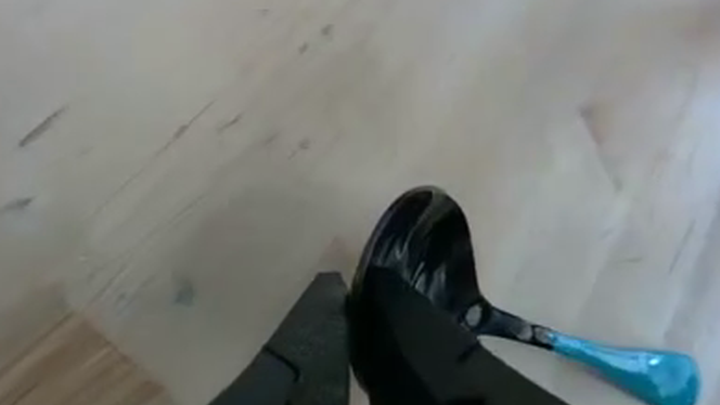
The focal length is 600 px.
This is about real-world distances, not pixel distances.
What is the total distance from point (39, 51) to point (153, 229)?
36 mm

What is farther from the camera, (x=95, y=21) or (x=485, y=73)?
(x=485, y=73)

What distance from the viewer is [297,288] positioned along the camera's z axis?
0.128 meters

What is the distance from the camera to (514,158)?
0.575 ft

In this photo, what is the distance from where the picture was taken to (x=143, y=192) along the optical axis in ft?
0.349

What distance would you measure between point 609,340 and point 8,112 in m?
0.188

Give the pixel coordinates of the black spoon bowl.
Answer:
(418, 236)

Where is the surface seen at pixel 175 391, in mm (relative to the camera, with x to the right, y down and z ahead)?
(-35, 35, 110)

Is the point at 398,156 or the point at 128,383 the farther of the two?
the point at 398,156

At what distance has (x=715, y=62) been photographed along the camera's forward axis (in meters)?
0.259

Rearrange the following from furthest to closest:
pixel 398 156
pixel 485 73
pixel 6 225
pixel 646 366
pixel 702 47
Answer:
pixel 702 47, pixel 646 366, pixel 485 73, pixel 398 156, pixel 6 225

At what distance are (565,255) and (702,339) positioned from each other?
3.79 inches

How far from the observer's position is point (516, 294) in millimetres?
175

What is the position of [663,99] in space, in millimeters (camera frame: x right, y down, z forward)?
(109, -38, 231)

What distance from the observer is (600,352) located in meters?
0.195

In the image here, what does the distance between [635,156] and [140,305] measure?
178 mm

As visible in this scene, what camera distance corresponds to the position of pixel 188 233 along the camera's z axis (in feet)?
0.367

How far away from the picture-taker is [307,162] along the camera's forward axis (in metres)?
0.130

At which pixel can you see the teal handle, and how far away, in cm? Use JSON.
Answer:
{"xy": [624, 368], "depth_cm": 20.1}
